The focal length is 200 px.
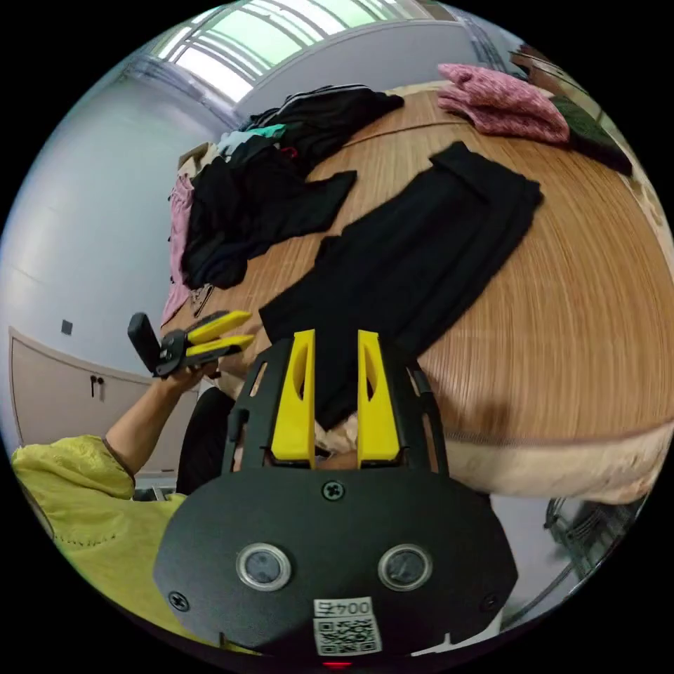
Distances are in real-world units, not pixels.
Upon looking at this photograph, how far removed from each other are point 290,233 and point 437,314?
1.313ft

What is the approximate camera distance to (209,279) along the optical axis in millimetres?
603

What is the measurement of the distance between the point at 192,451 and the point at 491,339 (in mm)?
662

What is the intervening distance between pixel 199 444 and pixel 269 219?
64.8 cm

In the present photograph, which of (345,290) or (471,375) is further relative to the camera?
(345,290)

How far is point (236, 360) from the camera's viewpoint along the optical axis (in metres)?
0.421

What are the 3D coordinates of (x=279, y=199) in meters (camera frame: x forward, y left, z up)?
(0.467, 0.167, 0.415)

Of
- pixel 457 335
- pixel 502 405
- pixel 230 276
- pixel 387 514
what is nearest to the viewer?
pixel 387 514

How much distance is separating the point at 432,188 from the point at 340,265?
20.8 cm

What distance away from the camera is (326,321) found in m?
0.284

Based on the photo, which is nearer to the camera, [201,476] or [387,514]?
[387,514]

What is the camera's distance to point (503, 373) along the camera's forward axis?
16.7 centimetres

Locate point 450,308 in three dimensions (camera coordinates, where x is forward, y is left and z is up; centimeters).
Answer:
(20.6, -13.3, 4.0)

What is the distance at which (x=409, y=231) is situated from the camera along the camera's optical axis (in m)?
0.245

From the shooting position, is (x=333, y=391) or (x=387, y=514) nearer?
(x=387, y=514)

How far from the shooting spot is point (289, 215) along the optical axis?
0.456 meters

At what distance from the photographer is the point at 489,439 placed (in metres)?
0.155

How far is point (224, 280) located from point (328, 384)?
1.669ft

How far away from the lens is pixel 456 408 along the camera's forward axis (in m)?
0.186

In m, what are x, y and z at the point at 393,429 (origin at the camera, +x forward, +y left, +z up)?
(0.067, -0.021, -0.032)

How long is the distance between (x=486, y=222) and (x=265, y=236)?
51.5 centimetres

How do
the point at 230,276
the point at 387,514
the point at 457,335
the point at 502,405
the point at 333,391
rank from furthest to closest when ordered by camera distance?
the point at 230,276, the point at 333,391, the point at 457,335, the point at 502,405, the point at 387,514

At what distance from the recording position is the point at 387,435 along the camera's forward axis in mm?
65
